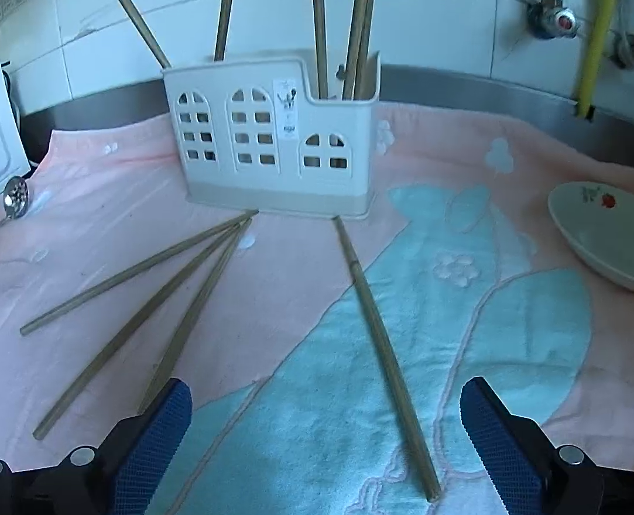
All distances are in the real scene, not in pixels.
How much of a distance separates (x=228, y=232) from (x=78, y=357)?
6.33 inches

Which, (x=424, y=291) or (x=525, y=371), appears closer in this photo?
(x=525, y=371)

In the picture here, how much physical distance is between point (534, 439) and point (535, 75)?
42.2 centimetres

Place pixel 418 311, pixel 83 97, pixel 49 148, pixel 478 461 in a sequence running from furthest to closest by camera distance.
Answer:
pixel 49 148 > pixel 83 97 > pixel 418 311 > pixel 478 461

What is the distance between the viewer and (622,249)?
0.839 feet

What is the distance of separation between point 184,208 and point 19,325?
19.9cm

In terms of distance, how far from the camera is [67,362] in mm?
197

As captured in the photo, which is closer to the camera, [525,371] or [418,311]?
[525,371]

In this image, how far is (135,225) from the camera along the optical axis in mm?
327

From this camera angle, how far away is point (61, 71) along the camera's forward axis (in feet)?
1.50

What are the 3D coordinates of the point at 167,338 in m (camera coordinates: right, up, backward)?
(-0.097, -0.051, -0.214)

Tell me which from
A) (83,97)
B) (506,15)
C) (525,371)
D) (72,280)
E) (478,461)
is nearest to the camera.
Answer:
(478,461)

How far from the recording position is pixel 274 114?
271 mm

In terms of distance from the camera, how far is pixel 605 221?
0.29 metres

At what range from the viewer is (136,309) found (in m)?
0.24

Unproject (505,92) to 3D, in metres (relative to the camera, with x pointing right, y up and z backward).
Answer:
(0.208, 0.188, -0.333)

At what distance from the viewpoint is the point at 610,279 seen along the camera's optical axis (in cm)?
22.4

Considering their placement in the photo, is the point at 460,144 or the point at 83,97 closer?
the point at 460,144

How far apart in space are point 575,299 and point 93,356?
0.35 meters

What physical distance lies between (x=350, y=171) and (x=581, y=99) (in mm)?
307

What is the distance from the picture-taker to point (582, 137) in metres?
0.33

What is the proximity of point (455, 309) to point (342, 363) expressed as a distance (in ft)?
0.29

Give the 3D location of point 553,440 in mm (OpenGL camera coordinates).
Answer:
(126, -95, -143)
